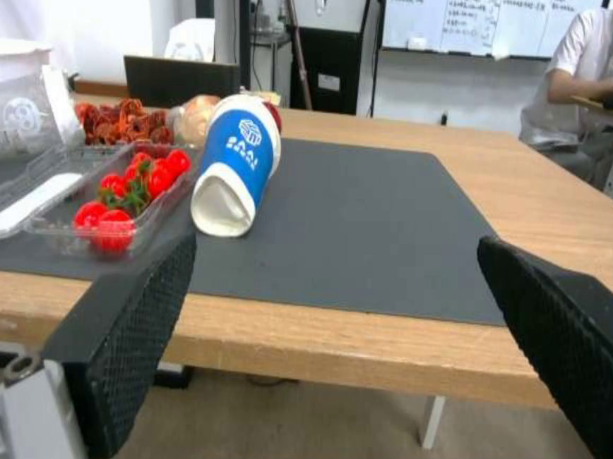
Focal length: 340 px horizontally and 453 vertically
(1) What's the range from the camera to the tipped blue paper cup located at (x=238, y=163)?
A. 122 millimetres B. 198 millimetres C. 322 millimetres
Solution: C
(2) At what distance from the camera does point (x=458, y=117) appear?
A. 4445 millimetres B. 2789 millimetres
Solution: B
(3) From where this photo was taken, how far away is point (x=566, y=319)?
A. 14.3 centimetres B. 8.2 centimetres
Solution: B
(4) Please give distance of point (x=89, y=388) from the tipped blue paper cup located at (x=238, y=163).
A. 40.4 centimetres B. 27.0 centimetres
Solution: B
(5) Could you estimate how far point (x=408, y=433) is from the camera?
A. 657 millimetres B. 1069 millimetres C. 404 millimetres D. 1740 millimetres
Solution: B
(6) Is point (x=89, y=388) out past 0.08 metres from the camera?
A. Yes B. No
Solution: B
